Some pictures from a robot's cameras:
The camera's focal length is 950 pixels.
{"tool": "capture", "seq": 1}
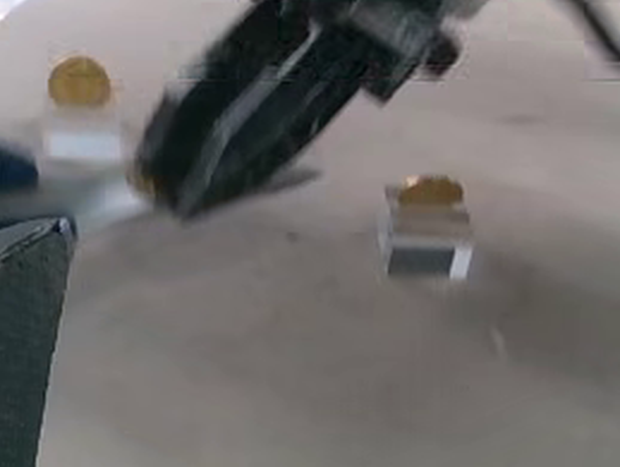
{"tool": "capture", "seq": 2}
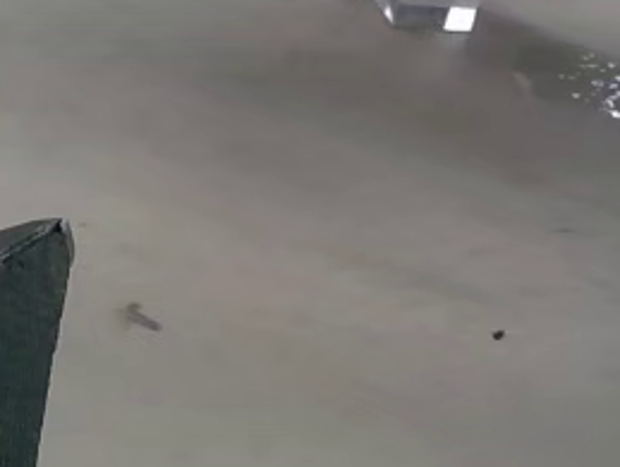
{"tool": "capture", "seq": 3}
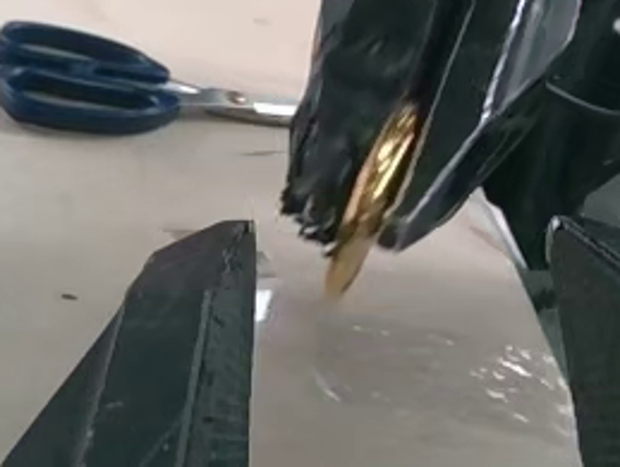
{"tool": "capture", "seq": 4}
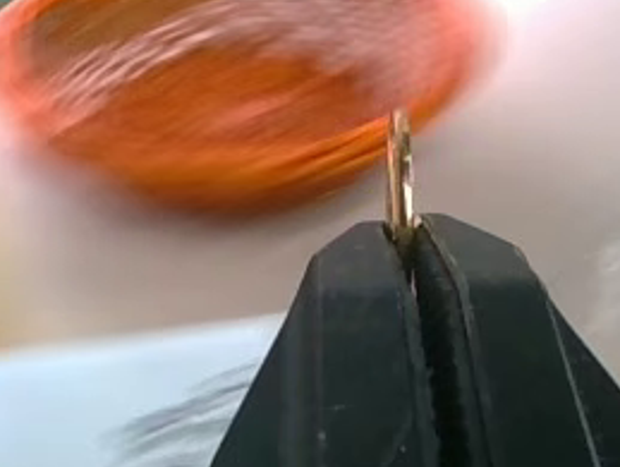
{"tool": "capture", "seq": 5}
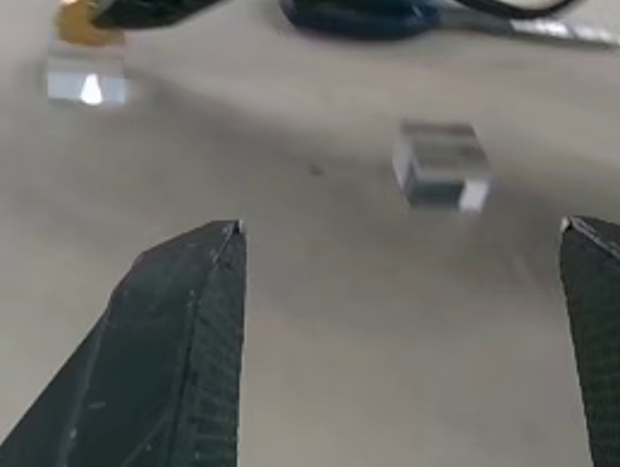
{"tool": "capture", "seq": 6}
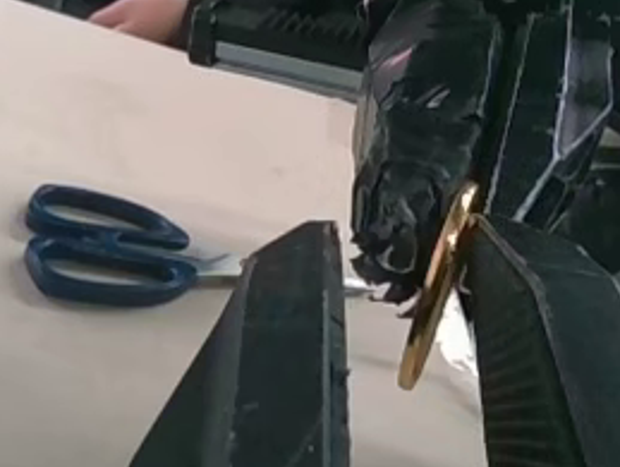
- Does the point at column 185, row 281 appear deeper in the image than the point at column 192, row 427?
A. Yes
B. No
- A
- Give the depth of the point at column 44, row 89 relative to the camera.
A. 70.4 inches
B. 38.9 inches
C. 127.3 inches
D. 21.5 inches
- D
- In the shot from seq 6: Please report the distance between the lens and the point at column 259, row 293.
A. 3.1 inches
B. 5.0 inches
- A
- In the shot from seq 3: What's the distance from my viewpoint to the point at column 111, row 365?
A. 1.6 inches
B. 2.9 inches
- B
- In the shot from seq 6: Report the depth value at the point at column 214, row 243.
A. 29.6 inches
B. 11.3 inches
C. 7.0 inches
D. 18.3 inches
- D
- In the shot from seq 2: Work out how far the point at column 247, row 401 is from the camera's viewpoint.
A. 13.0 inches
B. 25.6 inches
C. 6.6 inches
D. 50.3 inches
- C
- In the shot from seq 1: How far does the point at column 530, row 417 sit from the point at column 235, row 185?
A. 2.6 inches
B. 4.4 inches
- B
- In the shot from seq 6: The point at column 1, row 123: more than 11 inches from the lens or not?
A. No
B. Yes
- B
